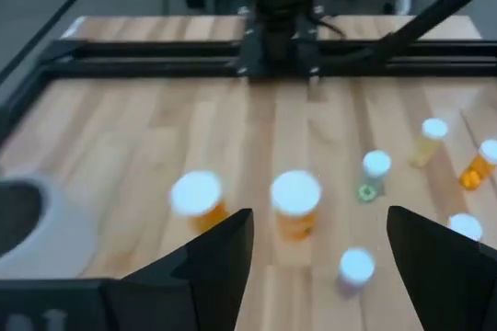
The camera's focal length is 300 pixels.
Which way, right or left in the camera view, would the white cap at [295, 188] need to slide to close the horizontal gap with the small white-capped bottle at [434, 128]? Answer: Right.
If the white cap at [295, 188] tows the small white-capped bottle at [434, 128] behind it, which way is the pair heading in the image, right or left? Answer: Left.
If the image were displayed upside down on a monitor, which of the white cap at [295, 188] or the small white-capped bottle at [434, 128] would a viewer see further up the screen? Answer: The white cap.
